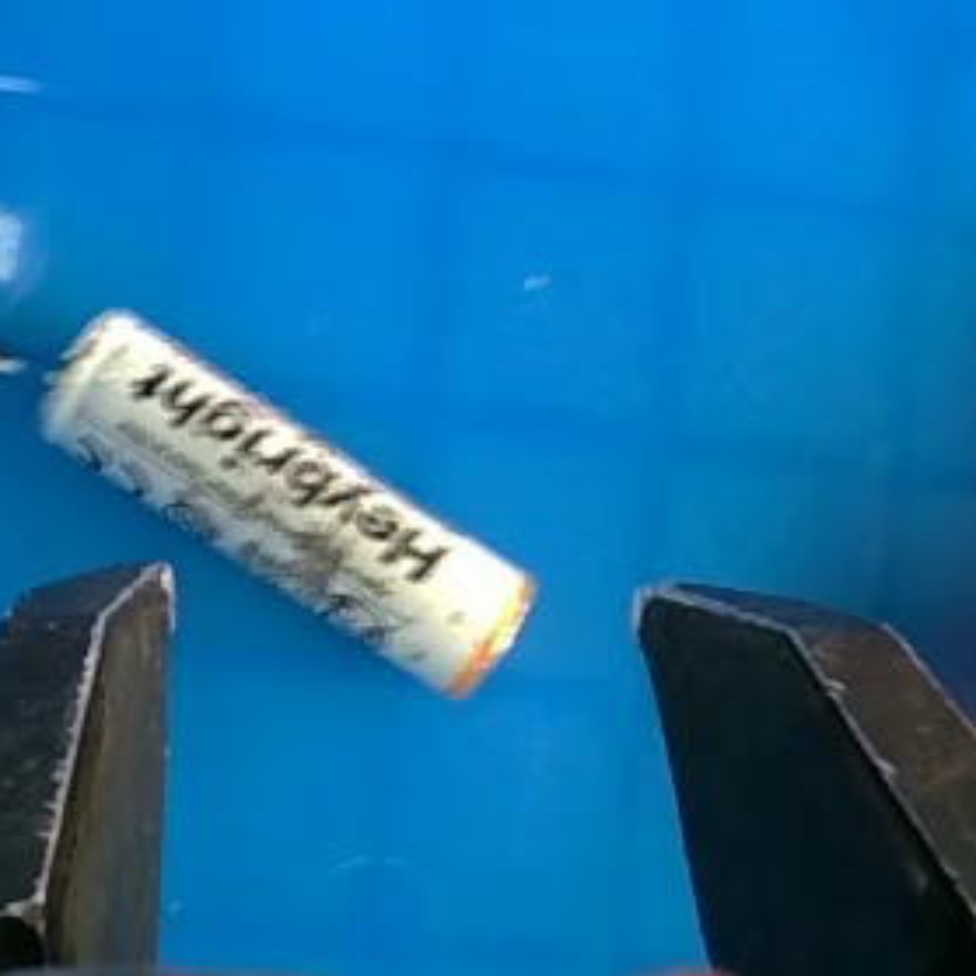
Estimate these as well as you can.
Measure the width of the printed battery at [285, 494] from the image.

0.6 inches

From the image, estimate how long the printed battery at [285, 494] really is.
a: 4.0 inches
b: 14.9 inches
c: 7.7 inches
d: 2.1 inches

d

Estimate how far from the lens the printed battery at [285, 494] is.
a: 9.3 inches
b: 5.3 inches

b

